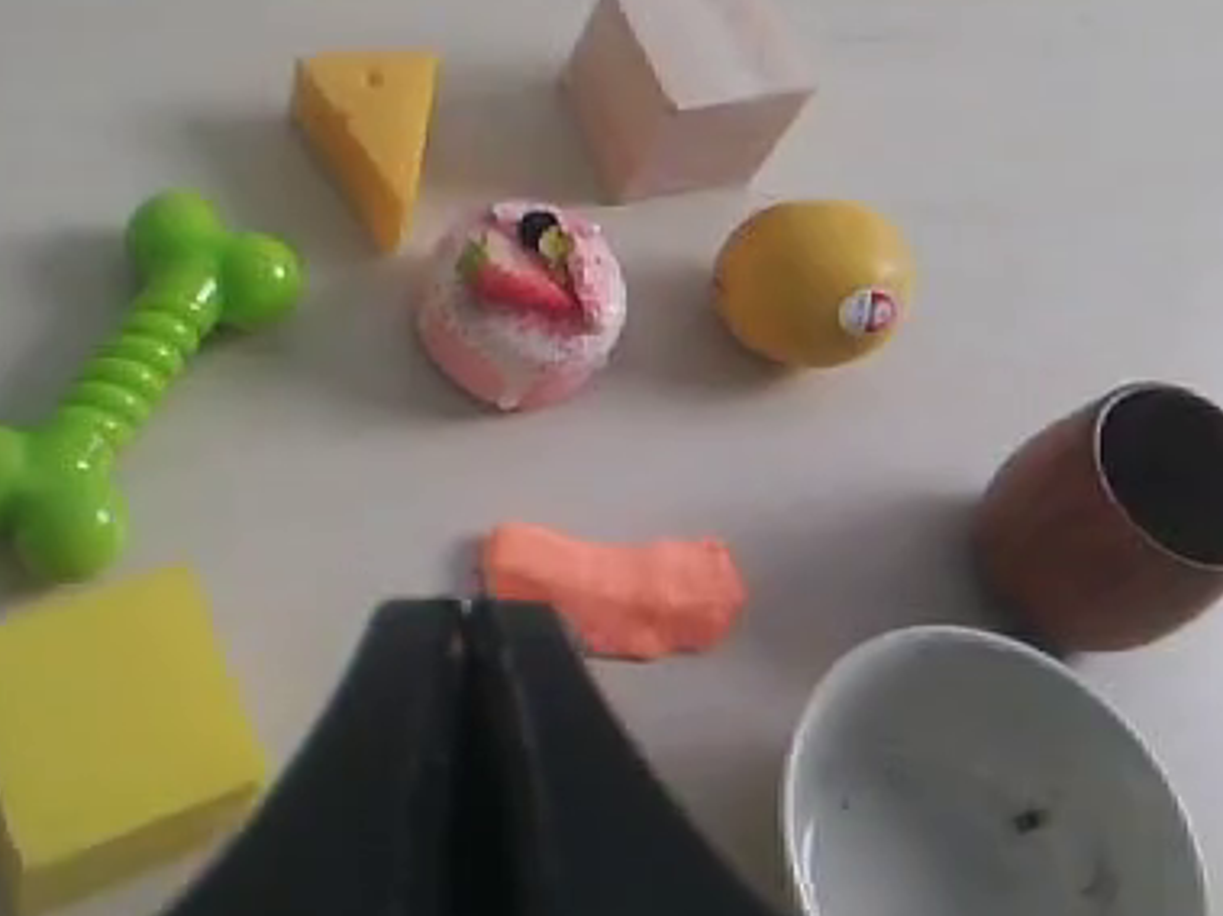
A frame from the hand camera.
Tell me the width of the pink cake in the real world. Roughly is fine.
roughly 7 centimetres

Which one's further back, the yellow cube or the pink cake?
the pink cake

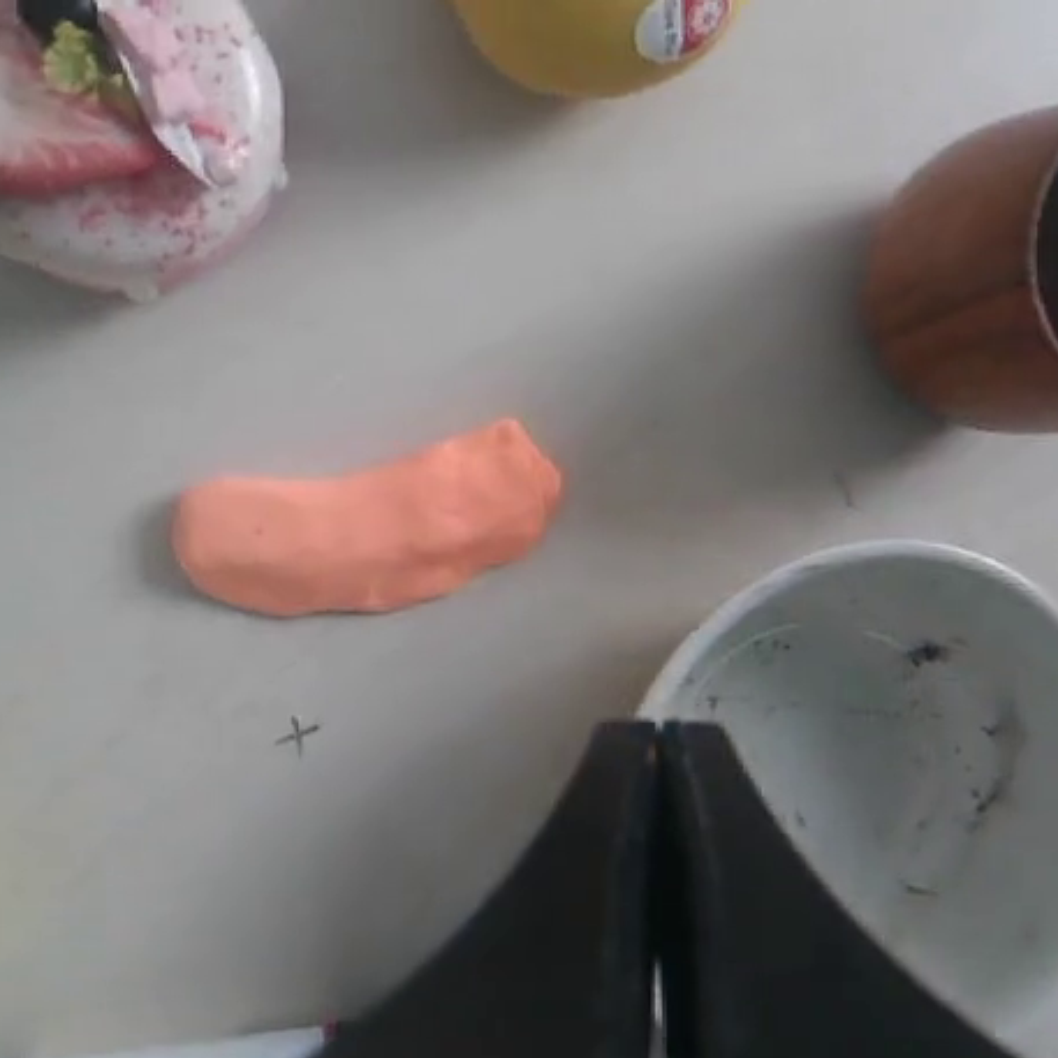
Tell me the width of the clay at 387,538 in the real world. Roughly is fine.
roughly 3 centimetres

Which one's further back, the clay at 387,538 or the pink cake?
the clay

